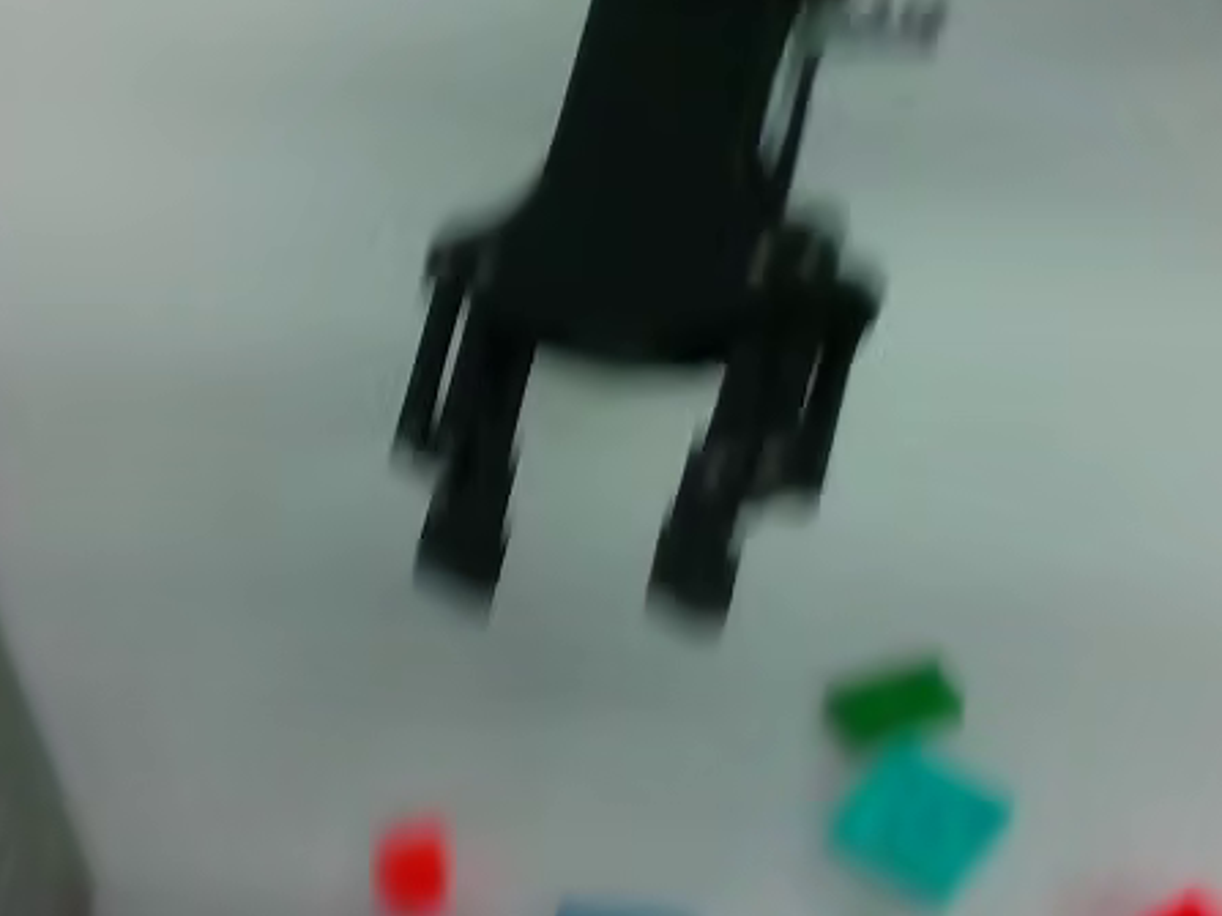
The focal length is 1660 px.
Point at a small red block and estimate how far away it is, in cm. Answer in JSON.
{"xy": [414, 857], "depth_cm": 38.4}
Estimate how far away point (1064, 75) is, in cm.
66.4
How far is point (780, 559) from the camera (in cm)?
47.0
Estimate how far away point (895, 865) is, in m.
0.387
